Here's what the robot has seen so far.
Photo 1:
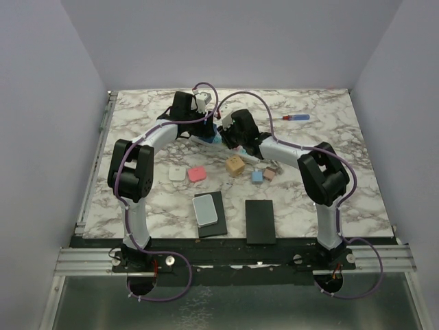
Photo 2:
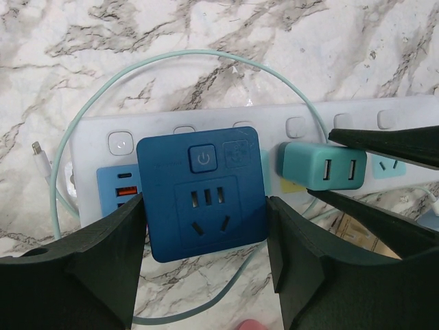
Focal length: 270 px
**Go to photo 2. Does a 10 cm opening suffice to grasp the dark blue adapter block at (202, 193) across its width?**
Yes

